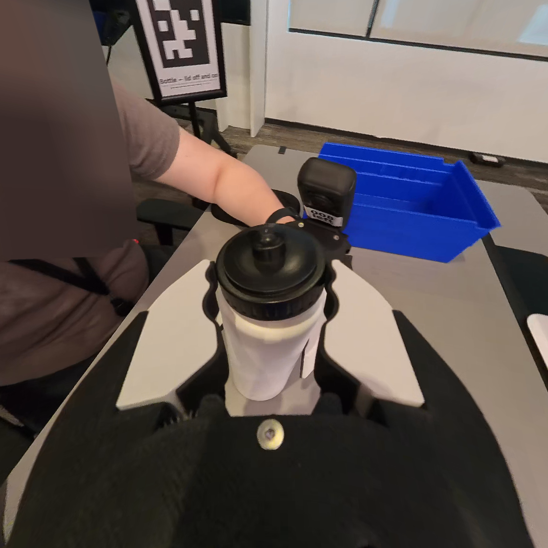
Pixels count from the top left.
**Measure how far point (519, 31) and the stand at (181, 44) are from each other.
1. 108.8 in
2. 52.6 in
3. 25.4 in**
1

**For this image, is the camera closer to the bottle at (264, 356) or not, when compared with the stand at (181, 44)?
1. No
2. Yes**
2

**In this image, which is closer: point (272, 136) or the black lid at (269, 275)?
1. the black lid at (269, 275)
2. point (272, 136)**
1

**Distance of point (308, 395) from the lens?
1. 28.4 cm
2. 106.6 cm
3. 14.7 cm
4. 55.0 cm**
1

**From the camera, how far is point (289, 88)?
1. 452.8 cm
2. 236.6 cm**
2

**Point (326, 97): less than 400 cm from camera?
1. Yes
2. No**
1

